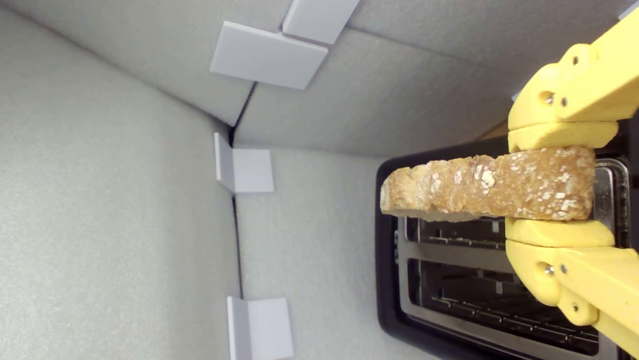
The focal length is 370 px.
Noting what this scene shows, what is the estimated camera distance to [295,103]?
53.2cm

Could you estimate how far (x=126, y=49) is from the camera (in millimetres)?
410

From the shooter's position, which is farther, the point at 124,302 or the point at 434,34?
the point at 434,34

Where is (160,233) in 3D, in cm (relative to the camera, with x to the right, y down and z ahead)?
(-15.2, 4.4, 38.1)

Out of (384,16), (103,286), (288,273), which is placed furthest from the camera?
(288,273)

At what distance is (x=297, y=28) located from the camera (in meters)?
0.40

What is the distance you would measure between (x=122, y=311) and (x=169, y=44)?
28.1cm

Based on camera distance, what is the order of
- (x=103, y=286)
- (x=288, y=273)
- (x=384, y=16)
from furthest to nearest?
1. (x=288, y=273)
2. (x=384, y=16)
3. (x=103, y=286)

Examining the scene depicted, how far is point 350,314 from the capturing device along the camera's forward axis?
554 millimetres

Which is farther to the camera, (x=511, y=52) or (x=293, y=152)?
(x=293, y=152)

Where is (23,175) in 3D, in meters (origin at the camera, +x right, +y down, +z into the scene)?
(-0.221, -0.012, 0.286)

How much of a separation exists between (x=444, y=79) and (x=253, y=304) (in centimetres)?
40.9

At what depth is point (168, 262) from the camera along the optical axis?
376 millimetres

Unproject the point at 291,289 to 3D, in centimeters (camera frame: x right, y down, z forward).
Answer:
(-2.4, 14.3, 53.6)

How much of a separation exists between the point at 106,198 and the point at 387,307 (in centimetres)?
36.7

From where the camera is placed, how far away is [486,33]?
449mm

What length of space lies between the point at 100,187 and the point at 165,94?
186mm

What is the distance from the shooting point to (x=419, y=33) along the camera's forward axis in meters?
0.44

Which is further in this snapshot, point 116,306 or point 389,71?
point 389,71

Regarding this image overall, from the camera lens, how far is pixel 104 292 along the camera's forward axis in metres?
0.30

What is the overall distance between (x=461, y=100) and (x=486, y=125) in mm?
111

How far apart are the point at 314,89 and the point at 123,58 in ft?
0.77

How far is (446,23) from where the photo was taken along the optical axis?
1.397 ft
